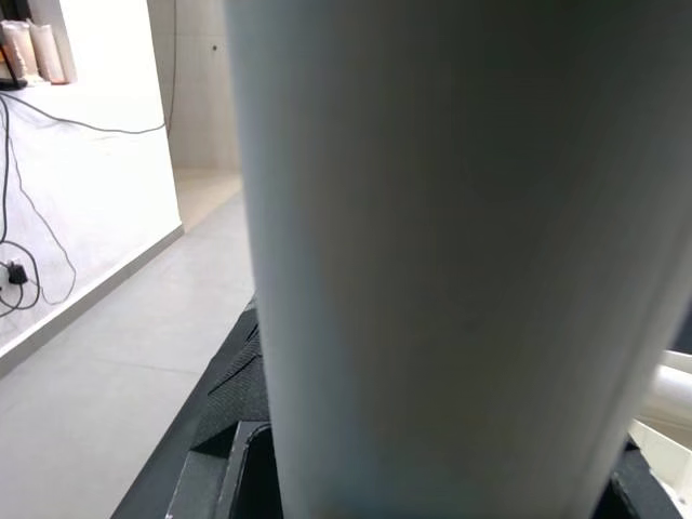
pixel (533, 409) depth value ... 85 mm
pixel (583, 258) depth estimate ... 67 mm
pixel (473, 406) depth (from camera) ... 83 mm
